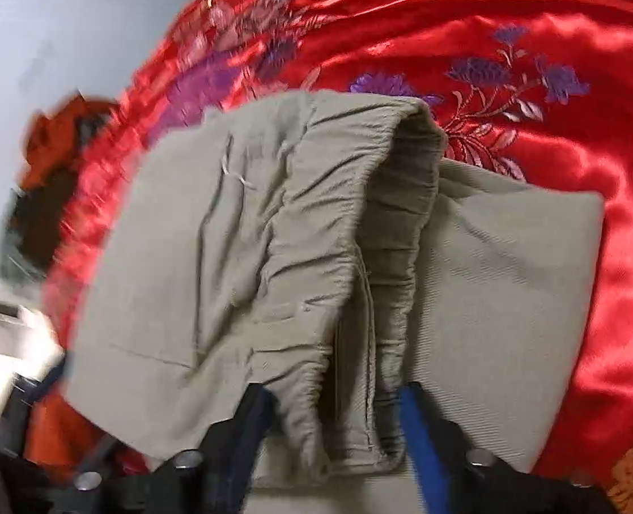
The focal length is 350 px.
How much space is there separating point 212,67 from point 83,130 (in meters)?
1.470

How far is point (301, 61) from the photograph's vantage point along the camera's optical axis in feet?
0.778

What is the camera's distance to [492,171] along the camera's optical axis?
124 millimetres

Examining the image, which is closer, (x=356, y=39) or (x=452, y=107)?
(x=452, y=107)

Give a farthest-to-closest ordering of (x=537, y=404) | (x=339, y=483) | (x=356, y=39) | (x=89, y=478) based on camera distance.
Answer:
(x=356, y=39), (x=339, y=483), (x=537, y=404), (x=89, y=478)

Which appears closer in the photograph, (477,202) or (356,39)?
(477,202)

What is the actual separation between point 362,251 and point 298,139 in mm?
57

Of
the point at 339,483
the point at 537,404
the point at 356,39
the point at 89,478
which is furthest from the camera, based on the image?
the point at 356,39

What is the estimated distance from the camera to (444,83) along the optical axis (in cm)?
15.7

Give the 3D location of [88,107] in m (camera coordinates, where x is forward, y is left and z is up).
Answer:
(1.373, 1.159, 0.797)

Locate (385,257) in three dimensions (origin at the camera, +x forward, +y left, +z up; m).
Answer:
(0.127, -0.026, 0.000)

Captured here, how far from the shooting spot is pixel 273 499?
5.13 inches

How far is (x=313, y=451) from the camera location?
10.7 cm

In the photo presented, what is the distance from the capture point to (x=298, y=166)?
0.449 feet

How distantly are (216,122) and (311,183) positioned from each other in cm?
10.4

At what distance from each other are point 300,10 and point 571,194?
29.6 cm

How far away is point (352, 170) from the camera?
12.1 cm

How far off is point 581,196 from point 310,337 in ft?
0.375

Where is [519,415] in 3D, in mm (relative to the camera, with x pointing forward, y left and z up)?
(91, -67, -51)

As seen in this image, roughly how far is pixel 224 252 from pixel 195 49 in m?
0.417

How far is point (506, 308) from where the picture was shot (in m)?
0.107

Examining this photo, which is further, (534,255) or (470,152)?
(470,152)

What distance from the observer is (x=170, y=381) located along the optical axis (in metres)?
0.152
